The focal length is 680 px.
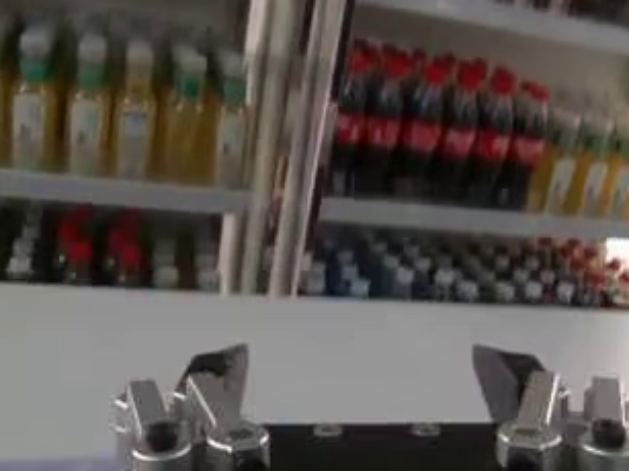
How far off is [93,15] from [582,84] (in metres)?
1.136

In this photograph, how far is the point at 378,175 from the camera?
1.158 meters

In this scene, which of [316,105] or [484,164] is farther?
[484,164]

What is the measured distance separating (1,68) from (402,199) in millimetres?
671

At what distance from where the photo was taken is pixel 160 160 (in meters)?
1.060

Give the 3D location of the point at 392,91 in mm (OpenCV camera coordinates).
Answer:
(132, -244, 1122)

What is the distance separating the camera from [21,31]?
3.296 feet

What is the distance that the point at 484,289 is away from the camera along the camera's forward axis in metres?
1.315

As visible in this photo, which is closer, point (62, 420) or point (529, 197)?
point (62, 420)

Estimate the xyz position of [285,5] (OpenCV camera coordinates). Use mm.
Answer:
(-43, -350, 1006)

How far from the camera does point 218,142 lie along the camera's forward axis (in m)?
1.056

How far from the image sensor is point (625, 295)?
1351mm

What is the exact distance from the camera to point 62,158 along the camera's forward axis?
1.018m

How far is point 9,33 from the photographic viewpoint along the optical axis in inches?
38.65

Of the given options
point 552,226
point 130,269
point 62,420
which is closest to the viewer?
point 62,420

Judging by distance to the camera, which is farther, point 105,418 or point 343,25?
point 343,25

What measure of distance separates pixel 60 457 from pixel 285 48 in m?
0.774

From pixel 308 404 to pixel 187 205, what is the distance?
65.5 centimetres

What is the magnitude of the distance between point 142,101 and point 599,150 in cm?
83.1

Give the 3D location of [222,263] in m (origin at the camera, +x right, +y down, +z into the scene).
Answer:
(-0.164, 0.048, 1.214)

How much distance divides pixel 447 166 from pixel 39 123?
67.1 cm

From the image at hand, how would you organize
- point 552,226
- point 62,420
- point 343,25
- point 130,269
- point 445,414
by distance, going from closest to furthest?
point 62,420, point 445,414, point 343,25, point 130,269, point 552,226

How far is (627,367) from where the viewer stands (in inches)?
22.86
